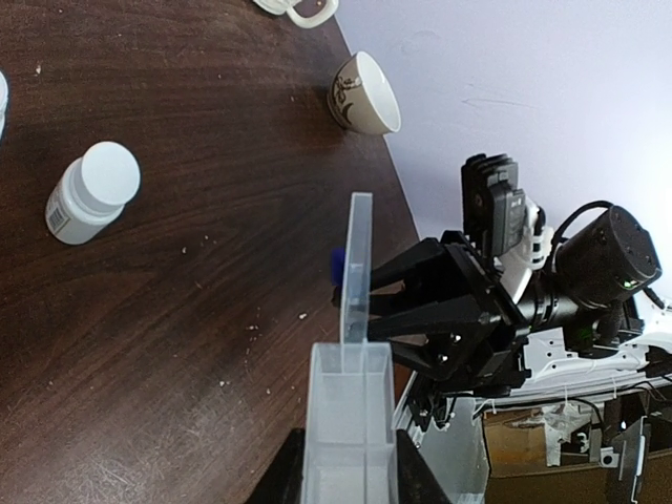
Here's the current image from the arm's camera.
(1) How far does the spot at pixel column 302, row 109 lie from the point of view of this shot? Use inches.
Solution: It's about 14.7 inches away.
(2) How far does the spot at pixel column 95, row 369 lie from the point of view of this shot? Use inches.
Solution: It's about 5.7 inches away.
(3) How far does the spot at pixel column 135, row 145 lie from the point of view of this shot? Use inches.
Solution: It's about 7.5 inches away.
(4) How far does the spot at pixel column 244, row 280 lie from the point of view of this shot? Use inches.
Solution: It's about 9.9 inches away.
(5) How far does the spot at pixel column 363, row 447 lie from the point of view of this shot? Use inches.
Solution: It's about 2.7 inches away.
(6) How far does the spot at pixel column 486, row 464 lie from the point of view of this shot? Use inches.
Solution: It's about 30.5 inches away.
